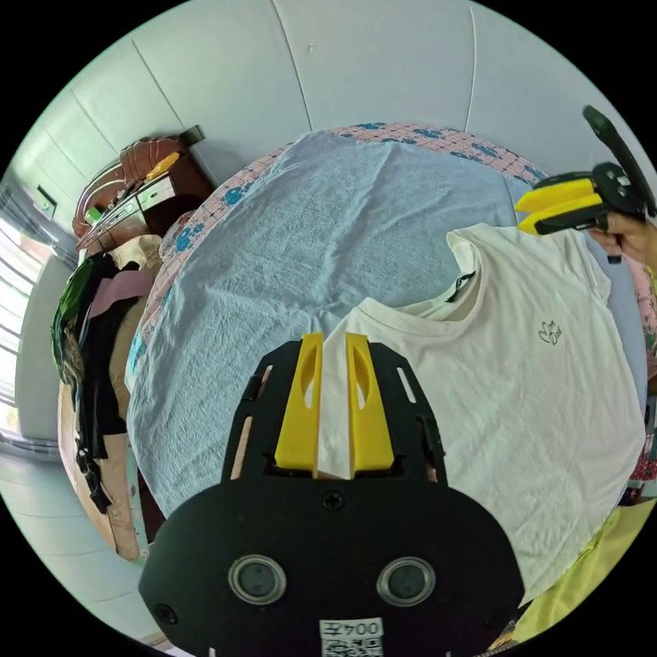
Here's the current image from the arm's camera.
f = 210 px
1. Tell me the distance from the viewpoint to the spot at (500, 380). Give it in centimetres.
22.6cm
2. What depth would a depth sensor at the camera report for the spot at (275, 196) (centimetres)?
43.4cm
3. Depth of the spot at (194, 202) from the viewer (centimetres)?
96.5cm
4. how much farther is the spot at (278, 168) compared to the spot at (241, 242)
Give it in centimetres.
6.6cm
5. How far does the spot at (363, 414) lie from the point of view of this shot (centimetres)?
7.3cm
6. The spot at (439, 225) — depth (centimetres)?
33.6cm
